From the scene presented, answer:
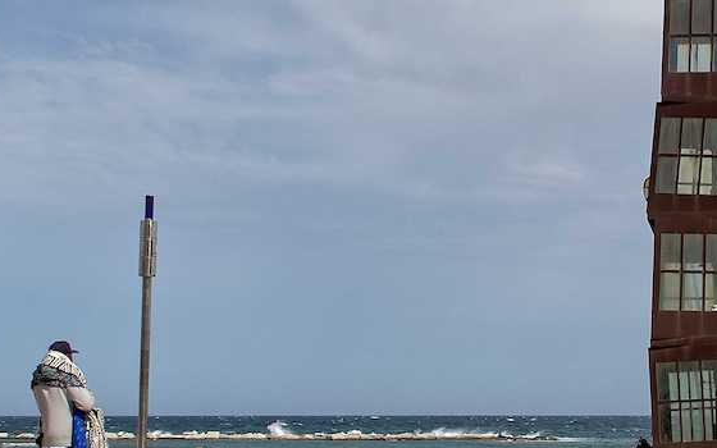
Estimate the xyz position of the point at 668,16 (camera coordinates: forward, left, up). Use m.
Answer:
(24.48, -5.81, 3.91)

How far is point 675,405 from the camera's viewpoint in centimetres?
2359

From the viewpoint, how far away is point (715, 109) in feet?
78.5

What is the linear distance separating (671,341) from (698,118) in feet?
13.6

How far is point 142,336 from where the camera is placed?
2365 cm

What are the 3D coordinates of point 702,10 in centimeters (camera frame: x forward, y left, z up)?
(2436, -642, 400)

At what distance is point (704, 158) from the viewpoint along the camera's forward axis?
2396 cm

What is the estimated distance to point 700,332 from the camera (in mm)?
23722

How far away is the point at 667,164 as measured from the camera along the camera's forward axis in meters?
24.1

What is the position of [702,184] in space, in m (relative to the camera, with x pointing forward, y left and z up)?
(24.00, -6.34, 0.73)

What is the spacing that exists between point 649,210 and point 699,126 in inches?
71.4

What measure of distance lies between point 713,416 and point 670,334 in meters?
1.69

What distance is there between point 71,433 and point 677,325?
13.8m

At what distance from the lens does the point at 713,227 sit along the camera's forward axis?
23817 mm

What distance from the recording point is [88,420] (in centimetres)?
1314

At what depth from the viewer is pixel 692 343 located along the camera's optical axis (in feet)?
77.7
